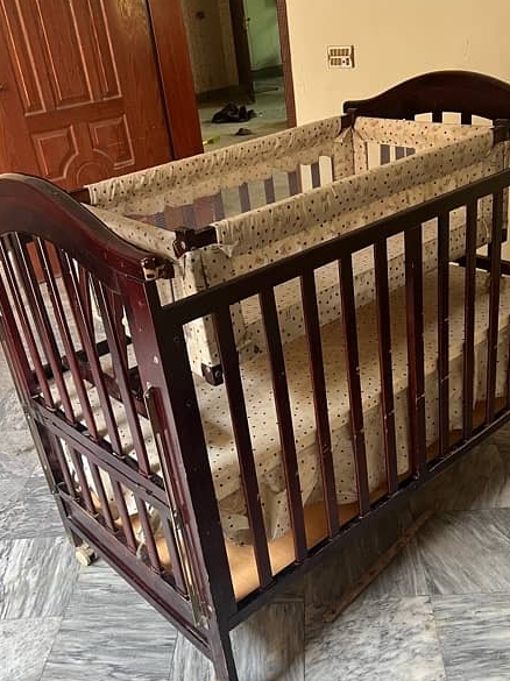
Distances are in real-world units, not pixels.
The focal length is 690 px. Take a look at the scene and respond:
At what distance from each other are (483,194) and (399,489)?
26.1 inches

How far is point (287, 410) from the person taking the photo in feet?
3.95

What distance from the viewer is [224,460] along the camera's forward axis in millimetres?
1260

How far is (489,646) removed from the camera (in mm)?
1359

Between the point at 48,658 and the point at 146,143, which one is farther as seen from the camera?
the point at 146,143

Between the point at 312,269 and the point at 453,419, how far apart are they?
0.72 m

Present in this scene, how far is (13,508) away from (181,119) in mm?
2521

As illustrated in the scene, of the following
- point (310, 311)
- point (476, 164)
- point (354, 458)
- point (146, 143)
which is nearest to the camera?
point (310, 311)

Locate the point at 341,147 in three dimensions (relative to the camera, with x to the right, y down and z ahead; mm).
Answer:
(264, -586, 2094)

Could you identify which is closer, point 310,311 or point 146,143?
point 310,311

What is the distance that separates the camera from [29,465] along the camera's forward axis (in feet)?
7.11

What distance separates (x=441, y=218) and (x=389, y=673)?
2.97ft

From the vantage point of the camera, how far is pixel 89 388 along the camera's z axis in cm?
165

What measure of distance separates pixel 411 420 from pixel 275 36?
357 inches

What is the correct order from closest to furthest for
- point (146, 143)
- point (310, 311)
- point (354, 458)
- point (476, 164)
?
point (310, 311) → point (354, 458) → point (476, 164) → point (146, 143)

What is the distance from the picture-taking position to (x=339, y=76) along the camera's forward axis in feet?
9.13

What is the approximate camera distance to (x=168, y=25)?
12.0 feet

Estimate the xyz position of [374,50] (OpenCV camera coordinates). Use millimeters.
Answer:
(452, -1094, 2613)

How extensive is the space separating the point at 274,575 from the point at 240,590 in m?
0.07

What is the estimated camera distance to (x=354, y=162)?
2117 millimetres

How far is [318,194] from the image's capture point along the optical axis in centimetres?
131

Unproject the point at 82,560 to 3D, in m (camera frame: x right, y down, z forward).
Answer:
(-0.43, 0.55, 1.73)

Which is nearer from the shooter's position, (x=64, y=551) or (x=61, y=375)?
(x=61, y=375)
